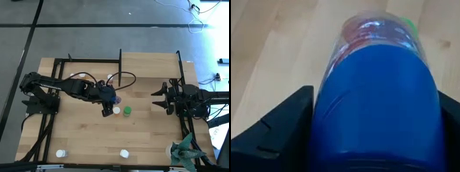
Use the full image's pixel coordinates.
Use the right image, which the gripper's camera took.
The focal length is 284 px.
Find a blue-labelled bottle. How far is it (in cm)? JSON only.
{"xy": [379, 111], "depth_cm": 7.5}
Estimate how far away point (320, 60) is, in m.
0.368
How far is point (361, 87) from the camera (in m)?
0.082
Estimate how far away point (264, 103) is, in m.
0.355
